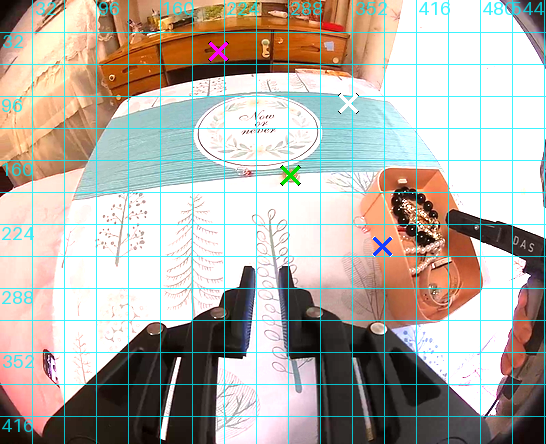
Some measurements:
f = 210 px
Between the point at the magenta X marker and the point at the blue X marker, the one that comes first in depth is the point at the blue X marker.
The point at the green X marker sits 255mm from the camera.
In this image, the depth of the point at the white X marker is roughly 364mm.
